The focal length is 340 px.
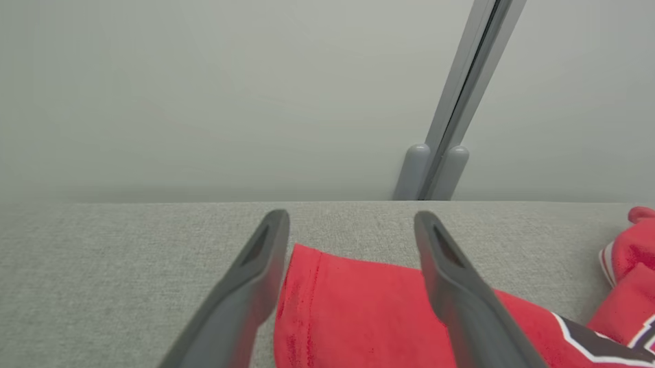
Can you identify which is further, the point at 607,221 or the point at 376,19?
the point at 376,19

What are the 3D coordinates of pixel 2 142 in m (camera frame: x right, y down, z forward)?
(-0.496, -0.063, 0.545)

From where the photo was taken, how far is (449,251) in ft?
0.272

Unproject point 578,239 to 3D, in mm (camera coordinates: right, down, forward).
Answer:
(211, 46, 259)

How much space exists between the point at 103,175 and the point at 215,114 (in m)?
0.235

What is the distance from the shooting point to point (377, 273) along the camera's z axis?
0.214 metres

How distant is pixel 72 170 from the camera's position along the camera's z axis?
0.578m

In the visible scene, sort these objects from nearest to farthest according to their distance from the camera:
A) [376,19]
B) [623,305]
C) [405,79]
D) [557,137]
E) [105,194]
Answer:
[623,305] → [376,19] → [405,79] → [557,137] → [105,194]

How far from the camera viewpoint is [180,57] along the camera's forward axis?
456 millimetres

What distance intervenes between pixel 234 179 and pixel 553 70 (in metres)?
0.530

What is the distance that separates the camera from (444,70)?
0.464 metres

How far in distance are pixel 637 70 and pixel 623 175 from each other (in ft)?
0.774

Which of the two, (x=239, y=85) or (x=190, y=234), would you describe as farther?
(x=239, y=85)

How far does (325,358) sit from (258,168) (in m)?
0.440

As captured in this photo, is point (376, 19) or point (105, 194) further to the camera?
point (105, 194)

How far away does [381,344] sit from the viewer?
177mm

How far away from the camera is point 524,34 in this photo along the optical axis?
0.428 m

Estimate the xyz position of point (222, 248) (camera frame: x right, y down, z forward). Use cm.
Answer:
(-7.1, 4.4, 23.8)

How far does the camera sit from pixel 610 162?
0.570m

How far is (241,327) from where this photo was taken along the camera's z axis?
70 mm

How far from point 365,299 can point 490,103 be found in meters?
0.426

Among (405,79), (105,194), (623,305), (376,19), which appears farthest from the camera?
(105,194)

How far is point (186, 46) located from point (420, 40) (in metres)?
0.299
